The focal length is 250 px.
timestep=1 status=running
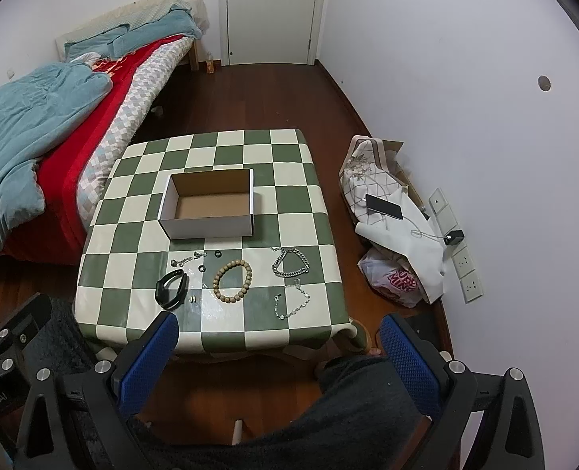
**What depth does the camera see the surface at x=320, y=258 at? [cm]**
Along the camera's viewing axis, the surface at x=320, y=258 is 48.0 cm out.

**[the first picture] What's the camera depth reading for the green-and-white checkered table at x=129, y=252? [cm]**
The estimated depth of the green-and-white checkered table at x=129, y=252 from the camera is 44.3 cm.

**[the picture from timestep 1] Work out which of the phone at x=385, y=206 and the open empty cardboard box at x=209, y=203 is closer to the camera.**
Of the phone at x=385, y=206 and the open empty cardboard box at x=209, y=203, nearest the camera position is the open empty cardboard box.

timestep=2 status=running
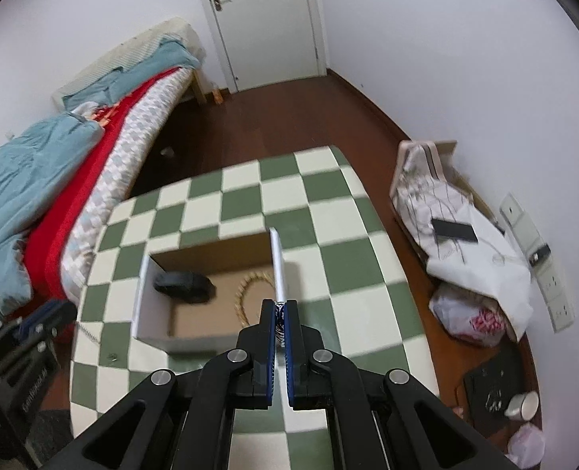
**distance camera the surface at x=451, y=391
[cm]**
The surface at x=451, y=391 is at a depth of 49.8 cm.

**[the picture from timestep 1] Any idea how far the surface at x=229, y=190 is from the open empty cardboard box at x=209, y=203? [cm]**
The open empty cardboard box at x=209, y=203 lies at a distance from the surface at x=229, y=190 of about 5.4 cm.

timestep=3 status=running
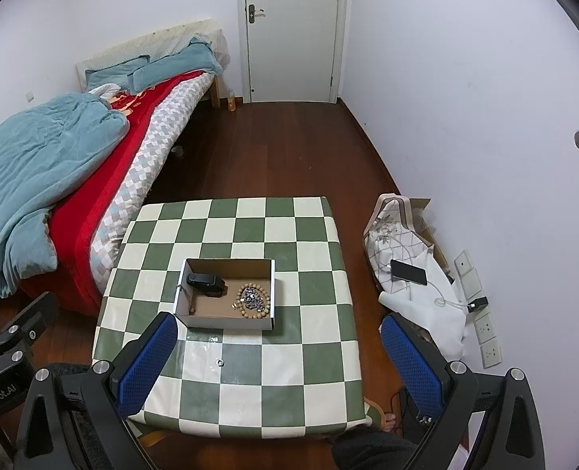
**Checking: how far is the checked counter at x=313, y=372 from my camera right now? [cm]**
Seen from the camera, the checked counter at x=313, y=372 lies at a depth of 40.0 cm.

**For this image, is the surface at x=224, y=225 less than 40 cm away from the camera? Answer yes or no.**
no

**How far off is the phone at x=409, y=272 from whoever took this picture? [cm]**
Seen from the camera, the phone at x=409, y=272 lies at a depth of 81.6 cm.

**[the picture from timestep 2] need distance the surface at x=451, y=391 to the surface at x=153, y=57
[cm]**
In the real scene, the surface at x=451, y=391 and the surface at x=153, y=57 are separated by 259.5 cm, point to point.

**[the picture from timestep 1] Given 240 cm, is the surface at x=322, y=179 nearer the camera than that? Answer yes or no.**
yes

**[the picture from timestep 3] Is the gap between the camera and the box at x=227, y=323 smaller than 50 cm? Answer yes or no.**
yes

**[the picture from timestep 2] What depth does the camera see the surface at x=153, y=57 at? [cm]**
From the lens, the surface at x=153, y=57 is about 135.7 cm away.

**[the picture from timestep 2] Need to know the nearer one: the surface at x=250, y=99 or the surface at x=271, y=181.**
In the depth comparison of the surface at x=250, y=99 and the surface at x=271, y=181, the closer one is the surface at x=271, y=181.

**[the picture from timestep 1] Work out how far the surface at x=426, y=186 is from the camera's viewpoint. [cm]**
The surface at x=426, y=186 has a depth from the camera of 91.1 cm.

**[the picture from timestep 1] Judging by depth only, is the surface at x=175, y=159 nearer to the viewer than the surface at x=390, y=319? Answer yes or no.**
no

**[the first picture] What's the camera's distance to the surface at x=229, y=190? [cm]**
As far as I can tell, the surface at x=229, y=190 is 53.8 cm from the camera.

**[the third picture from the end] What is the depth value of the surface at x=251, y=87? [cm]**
The z-distance from the camera to the surface at x=251, y=87 is 172.8 cm.

